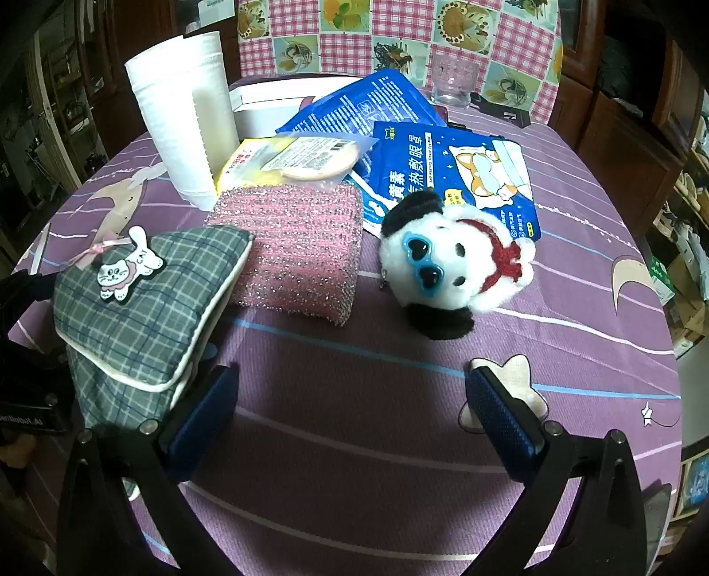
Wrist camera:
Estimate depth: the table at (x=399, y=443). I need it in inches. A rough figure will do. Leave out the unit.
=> 4
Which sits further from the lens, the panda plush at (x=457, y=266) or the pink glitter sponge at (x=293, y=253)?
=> pink glitter sponge
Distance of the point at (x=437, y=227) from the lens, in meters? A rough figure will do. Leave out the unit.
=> 0.11
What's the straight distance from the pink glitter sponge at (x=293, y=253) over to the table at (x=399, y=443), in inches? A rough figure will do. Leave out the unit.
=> 4
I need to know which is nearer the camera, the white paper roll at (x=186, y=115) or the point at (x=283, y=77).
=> white paper roll at (x=186, y=115)
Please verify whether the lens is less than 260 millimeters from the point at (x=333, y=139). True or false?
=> True
